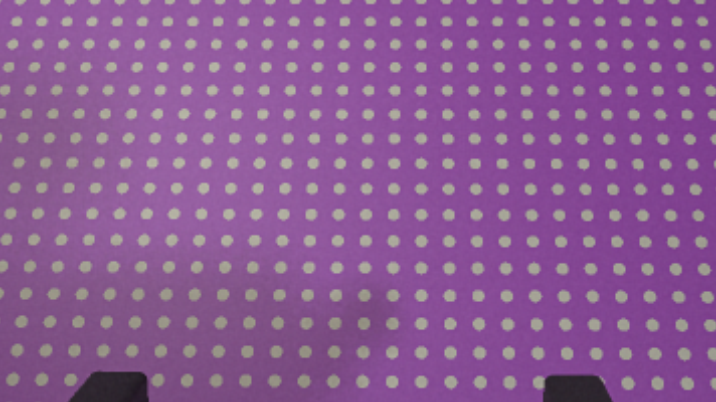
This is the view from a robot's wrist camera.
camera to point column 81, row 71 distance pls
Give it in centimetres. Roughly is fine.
approximately 30 cm

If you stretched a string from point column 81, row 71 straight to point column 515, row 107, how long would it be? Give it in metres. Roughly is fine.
approximately 0.14 m

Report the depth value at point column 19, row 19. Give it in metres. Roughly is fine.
approximately 0.31 m

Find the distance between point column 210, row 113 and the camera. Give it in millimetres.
approximately 294 mm

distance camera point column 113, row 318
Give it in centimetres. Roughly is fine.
approximately 27 cm

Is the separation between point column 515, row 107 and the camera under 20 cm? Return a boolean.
false

